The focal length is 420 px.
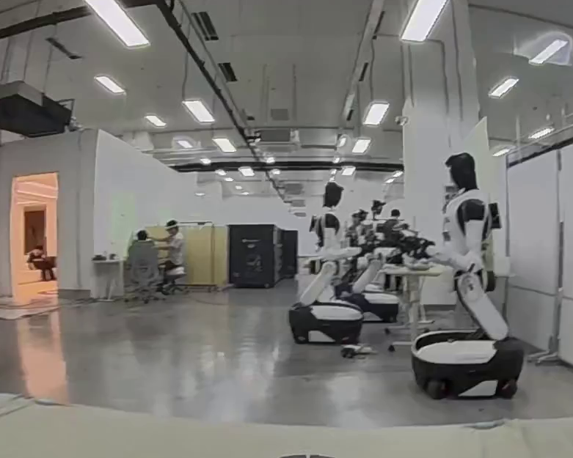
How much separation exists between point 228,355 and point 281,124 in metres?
6.806

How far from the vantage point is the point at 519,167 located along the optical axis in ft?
12.001

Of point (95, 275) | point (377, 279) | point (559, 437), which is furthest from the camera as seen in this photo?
point (95, 275)

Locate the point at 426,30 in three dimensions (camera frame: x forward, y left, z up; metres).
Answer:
(4.225, -1.526, 2.286)

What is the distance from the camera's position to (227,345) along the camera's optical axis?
3924mm

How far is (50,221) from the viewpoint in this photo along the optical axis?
7.071 metres

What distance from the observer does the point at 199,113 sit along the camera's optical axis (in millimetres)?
7716

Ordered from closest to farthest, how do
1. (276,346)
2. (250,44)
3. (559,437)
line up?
1. (559,437)
2. (276,346)
3. (250,44)

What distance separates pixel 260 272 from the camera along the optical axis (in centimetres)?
839.6

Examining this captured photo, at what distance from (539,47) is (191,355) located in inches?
316.80

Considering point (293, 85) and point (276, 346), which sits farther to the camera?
point (293, 85)

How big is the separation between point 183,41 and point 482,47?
17.572ft

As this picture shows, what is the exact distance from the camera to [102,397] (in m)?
2.420

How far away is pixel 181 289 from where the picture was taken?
792.7 centimetres

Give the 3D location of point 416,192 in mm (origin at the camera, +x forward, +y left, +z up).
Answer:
(5897, -1888, 566)

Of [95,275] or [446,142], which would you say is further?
[95,275]

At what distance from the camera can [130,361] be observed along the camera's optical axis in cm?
328.8

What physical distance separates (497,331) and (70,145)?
7.278 metres

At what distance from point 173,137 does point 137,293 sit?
12.533ft

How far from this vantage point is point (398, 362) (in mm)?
3171

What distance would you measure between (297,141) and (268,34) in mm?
2465

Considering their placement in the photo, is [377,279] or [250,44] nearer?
[377,279]

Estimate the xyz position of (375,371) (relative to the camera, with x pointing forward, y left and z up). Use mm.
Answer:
(2966, -672, -1076)
